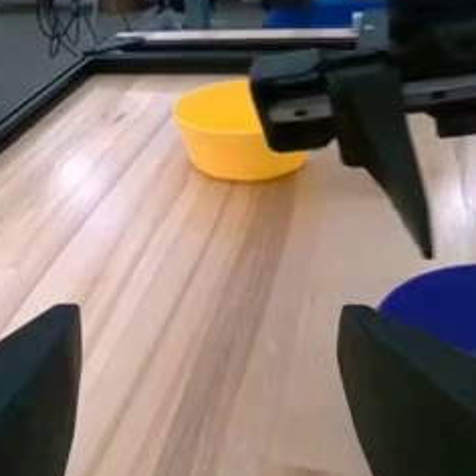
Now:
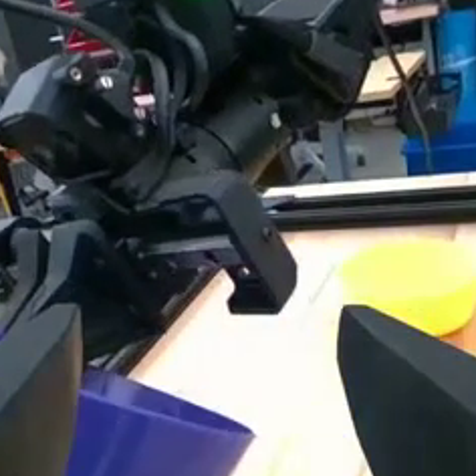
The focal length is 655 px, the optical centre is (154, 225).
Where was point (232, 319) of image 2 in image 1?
[57, 157]
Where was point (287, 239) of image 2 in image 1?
[129, 81]
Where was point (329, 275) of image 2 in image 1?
[168, 117]
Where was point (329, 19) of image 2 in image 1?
out of view
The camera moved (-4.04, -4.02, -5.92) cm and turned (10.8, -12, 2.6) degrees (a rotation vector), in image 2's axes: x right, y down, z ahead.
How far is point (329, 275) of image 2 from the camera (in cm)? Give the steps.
Match in image 1: (168, 117)
Lens distortion: small
Corrected for the turn = (168, 117) rotated by (-10.8, 12, -2.6) degrees = (305, 237)
Shift in y = 237 − 275 = -38 px
Pixels from centre = 237 − 225 = 12 px
Depth = (focal length × move down − pixels from centre × move ahead) / shift = (655 × (-4.02) − 12 × (-5.92)) / (-38) = (-2633.1 − (-71.04)) / (-38) = -2562.06 / (-38) = 67.4 cm
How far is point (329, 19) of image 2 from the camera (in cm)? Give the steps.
Match in image 1: out of view, so can't triangulate
Depth by eye ≈ 35.4 cm
